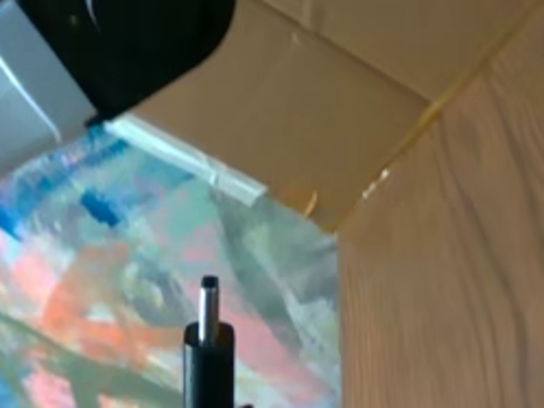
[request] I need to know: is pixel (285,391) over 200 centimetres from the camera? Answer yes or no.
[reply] No.
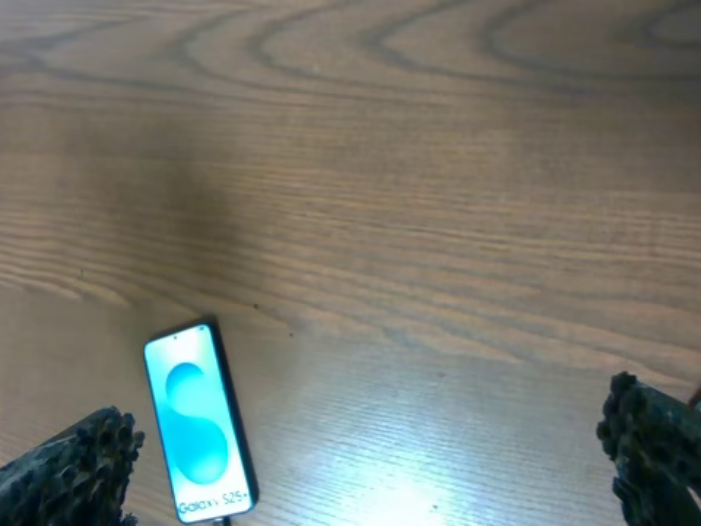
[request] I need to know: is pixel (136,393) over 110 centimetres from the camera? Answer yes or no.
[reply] No.
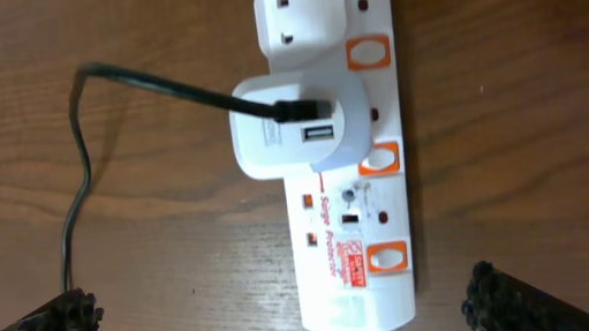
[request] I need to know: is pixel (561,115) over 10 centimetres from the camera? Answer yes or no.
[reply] Yes.
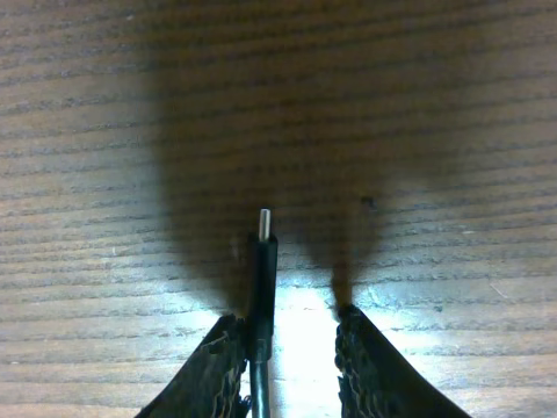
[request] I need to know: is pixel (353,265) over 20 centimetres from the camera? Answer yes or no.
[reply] No.
